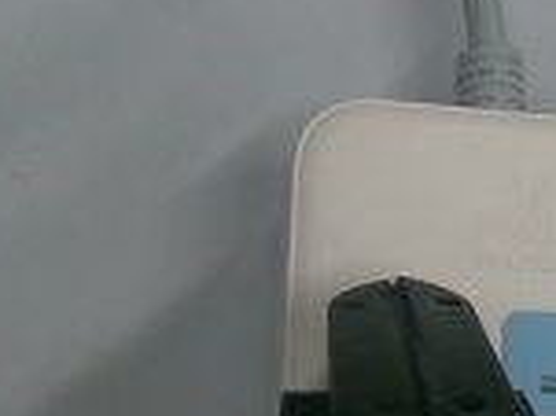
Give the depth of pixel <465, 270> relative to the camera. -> 11.7 centimetres
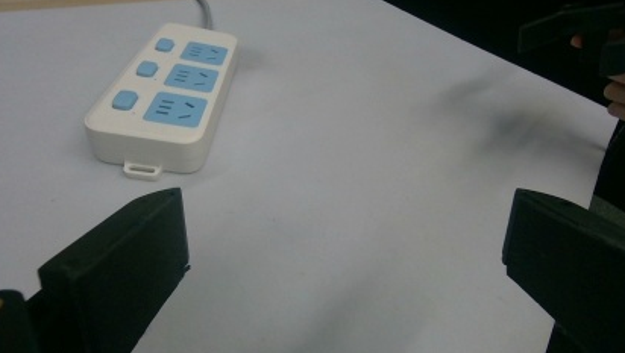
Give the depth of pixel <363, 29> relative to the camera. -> 47.4 centimetres
